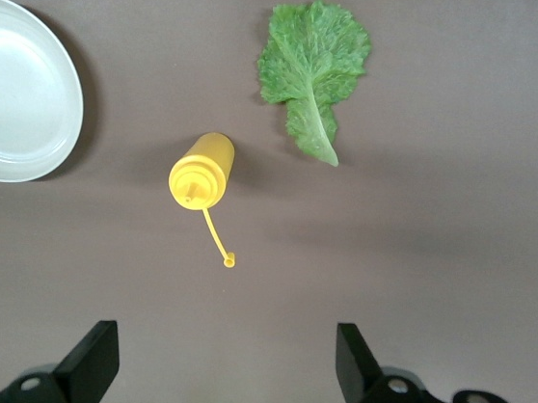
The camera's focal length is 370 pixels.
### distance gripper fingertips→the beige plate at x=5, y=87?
41.3 cm

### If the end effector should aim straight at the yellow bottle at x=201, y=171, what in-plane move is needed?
3.1 cm to the left, then 6.3 cm up

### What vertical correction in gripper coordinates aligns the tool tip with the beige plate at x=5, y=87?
15.1 cm up

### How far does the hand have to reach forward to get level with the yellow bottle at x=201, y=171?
14.5 cm

